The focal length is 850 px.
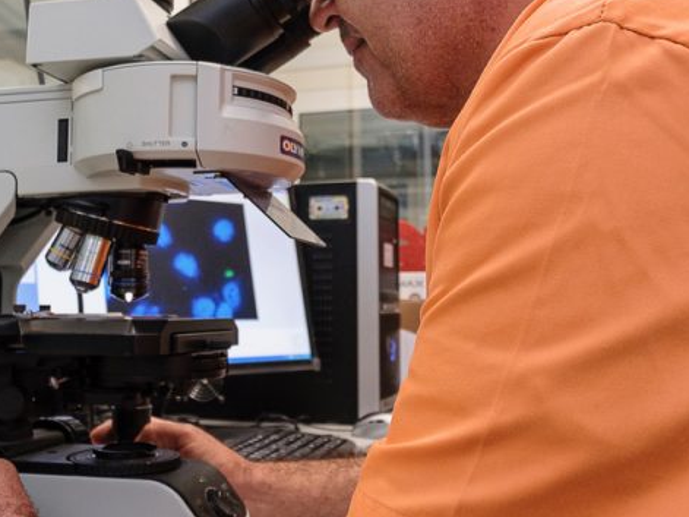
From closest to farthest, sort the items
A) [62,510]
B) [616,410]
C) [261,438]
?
[616,410] → [62,510] → [261,438]

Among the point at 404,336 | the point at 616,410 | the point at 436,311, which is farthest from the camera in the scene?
the point at 404,336

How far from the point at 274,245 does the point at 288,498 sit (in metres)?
0.87

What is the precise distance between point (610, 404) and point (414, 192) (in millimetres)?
2543

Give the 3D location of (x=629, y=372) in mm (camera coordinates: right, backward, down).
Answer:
(146, -444, 58)

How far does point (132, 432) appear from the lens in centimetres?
86

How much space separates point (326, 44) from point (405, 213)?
0.59 metres

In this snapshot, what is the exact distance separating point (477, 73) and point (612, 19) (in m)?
0.41

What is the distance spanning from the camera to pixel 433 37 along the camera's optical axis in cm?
89

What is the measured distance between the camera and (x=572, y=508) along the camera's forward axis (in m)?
0.44

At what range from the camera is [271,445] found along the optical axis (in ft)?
4.33

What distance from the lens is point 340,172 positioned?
3062 mm

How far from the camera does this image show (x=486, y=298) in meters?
0.48

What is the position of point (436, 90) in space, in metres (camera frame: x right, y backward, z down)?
(0.10, -0.94, -0.19)

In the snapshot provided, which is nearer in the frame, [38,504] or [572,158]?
[572,158]

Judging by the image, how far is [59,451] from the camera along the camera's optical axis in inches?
33.9

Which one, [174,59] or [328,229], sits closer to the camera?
[174,59]

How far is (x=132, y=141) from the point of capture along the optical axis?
0.77m

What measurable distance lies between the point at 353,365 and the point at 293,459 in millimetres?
589

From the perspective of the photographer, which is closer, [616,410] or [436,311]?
[616,410]

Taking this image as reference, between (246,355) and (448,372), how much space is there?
121 centimetres

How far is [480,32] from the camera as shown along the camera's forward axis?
871 millimetres

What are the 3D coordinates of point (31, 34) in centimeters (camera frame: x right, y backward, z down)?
(-31, -83, -22)
